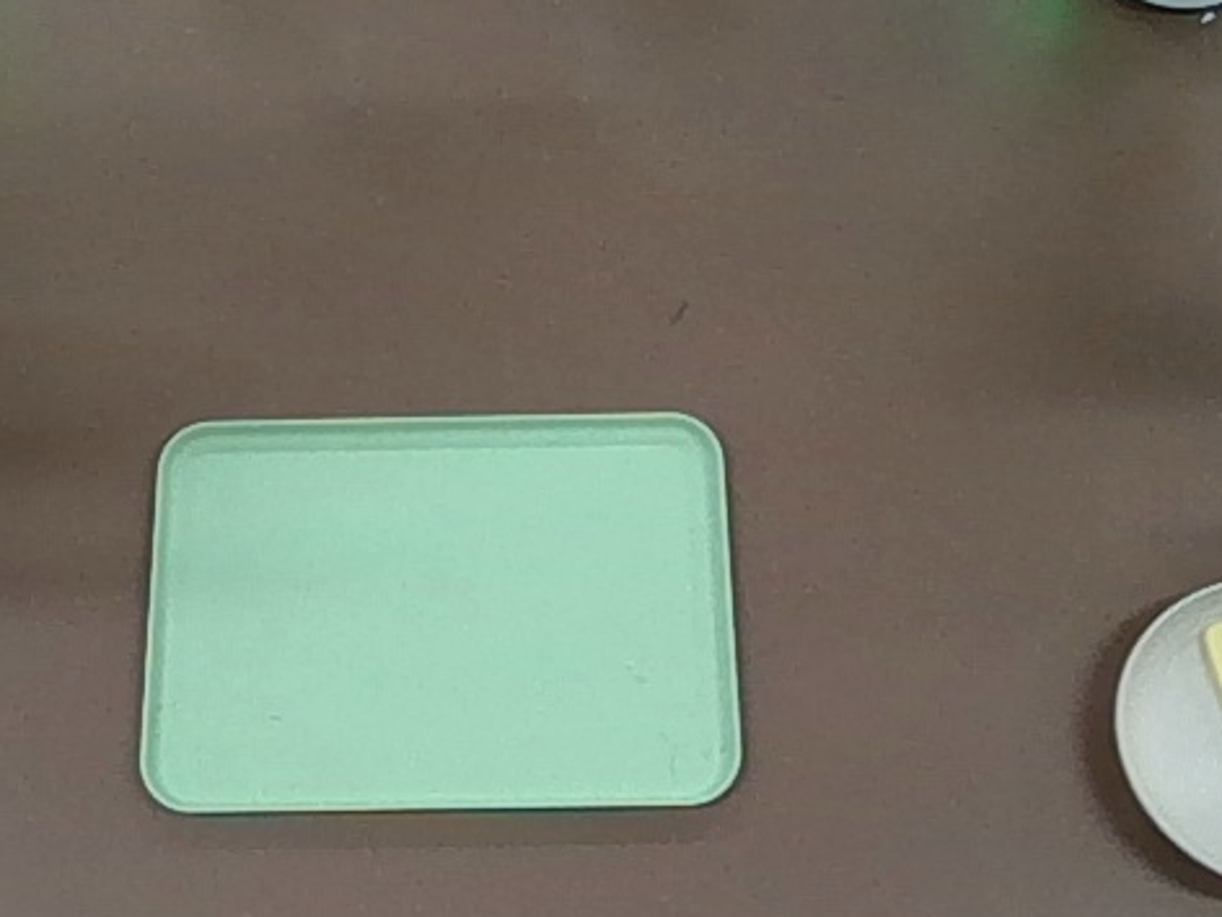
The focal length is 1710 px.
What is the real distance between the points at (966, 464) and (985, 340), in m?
0.097
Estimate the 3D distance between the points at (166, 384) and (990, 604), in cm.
57.7
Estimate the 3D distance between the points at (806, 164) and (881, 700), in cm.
40.2
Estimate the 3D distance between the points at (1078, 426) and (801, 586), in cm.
22.5
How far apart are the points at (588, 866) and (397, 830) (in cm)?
12.2
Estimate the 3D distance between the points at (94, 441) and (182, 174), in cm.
21.9
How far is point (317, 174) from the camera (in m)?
1.248
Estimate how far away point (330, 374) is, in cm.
119.4
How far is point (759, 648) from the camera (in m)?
1.110
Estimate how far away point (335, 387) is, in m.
1.190
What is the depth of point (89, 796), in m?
1.090
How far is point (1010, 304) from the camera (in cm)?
120.0
